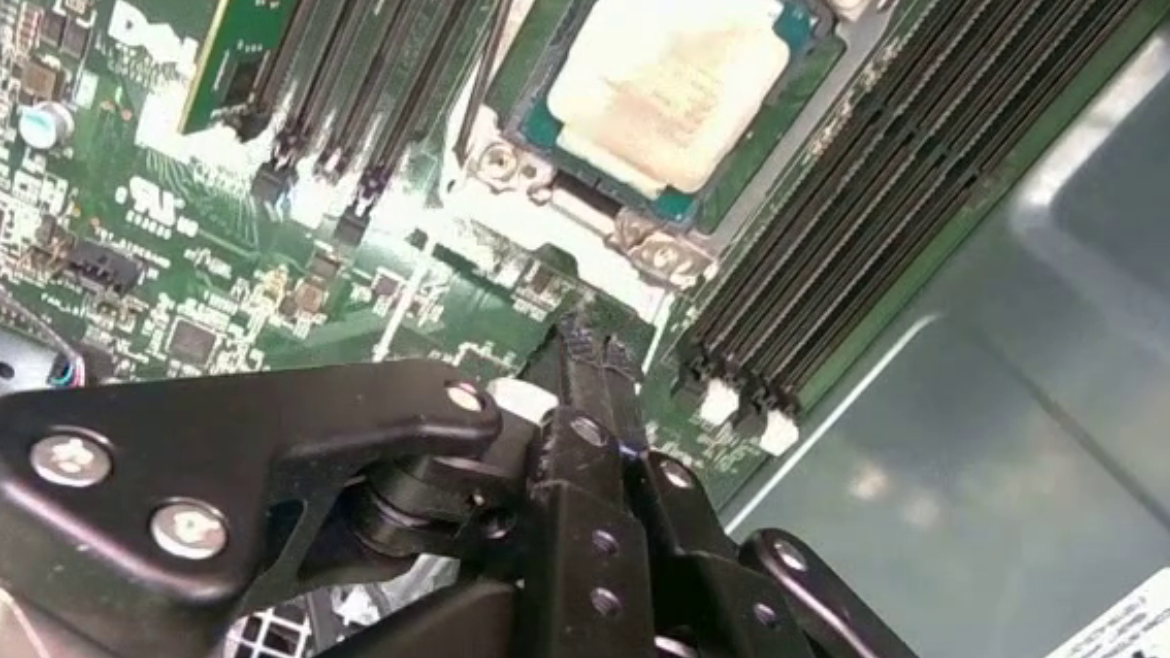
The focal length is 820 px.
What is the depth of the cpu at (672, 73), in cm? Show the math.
Actual span ~ 4.4 cm
Edge pixels: (586, 17), (750, 124)
Apparent span = sqrt((750 - 586)**2 + (124 - 17)**2) = 196 px
Distance from the camera = focal length * actual span / apparent span = 820 * 4.4 / 196 = 18.4 cm
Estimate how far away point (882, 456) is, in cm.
20.7
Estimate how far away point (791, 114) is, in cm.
19.0
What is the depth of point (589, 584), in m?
0.084
